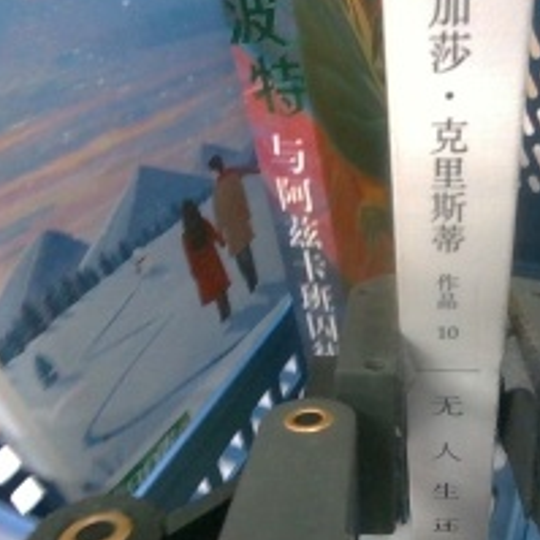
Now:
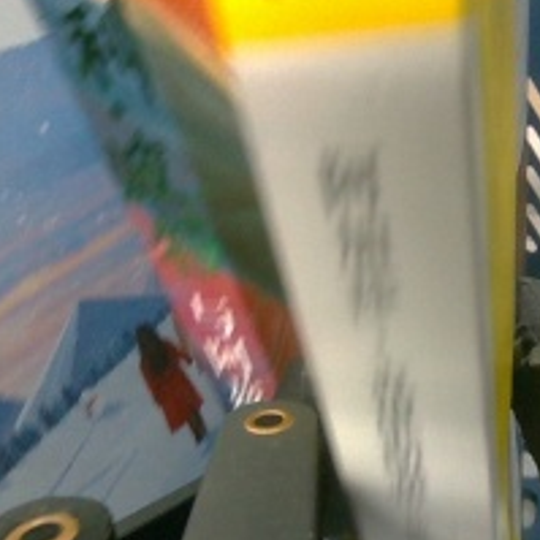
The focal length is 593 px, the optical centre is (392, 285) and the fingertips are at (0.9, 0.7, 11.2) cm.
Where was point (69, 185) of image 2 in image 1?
[141, 60]
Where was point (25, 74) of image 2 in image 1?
out of view
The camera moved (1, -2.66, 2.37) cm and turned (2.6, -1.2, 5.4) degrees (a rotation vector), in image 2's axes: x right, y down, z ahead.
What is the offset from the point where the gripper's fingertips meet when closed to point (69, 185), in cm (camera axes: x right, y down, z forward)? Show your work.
Same point in image 1: (141, 60)
Lens distortion: small
Without the rotation = (141, 60) rotated by (-2.6, 1.2, -5.4) degrees = (141, 115)
Shift in x = 141 - 69 = 72 px
Pixels from centre = 141 - 392 = -251 px
Depth = (focal length × move right - pixels from centre × move ahead) / shift = (593 × 1 - (-251) × 2.37) / 72 = (593 - (-594.87)) / 72 = 1187.87 / 72 = 16.5 cm
Right of the camera = (x - centre x) × depth / focal length = (69 - 392) × 16.5 / 593 = -9.0 cm
Down from the camera = (y - centre y) × depth / focal length = (185 - 285) × 16.5 / 593 = -2.8 cm
From the fingertips = (right, down, depth) - fingertips = (-9.0, -2.8, 16.5) - (0.9, 0.7, 11.2) = (-9.9, -3.5, 5.3) cm
If I closed now, would that point be between the fingertips? no
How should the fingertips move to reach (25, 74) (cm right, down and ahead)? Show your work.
Same point in image 1: out of view, so can't triangulate
Estimated depth ≈ 15.1 cm
Right of the camera ≈ -9.5 cm
Down from the camera ≈ -5.5 cm
From the fingertips = (right, down, depth) - fingertips = (-9.5, -5.5, 15.1) - (0.9, 0.7, 11.2) = (-10.4, -6.2, 3.9) cm
If I closed now, would that point be between the fingertips? no
